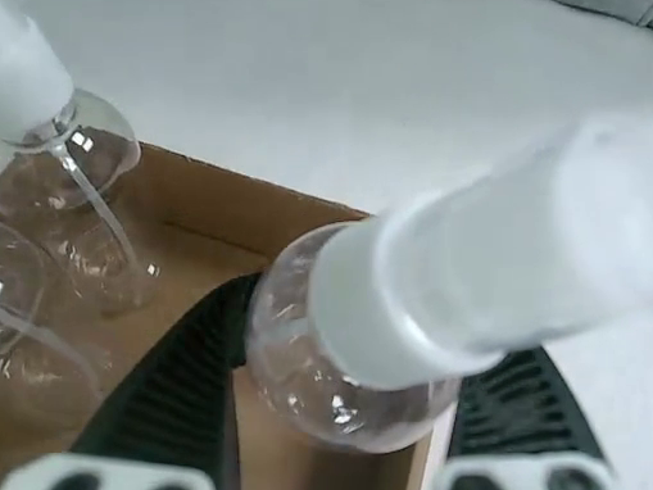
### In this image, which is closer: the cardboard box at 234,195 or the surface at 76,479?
surface at 76,479

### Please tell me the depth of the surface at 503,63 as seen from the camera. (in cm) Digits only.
31.1

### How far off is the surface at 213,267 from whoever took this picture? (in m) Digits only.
0.242

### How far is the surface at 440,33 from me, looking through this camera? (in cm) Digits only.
31.6

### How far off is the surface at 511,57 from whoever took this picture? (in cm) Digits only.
31.3

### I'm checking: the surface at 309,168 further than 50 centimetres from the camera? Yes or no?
no

